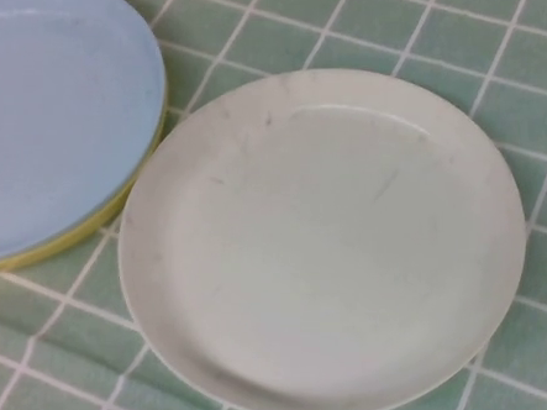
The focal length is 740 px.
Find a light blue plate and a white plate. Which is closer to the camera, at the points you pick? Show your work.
Light blue plate: pixel (56, 80), depth ≈ 42.3 cm
White plate: pixel (324, 235), depth ≈ 37.1 cm
Depths: 37.1 < 42.3
Answer: white plate
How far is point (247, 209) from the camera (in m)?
0.380
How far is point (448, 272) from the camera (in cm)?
35.8
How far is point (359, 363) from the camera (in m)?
0.341
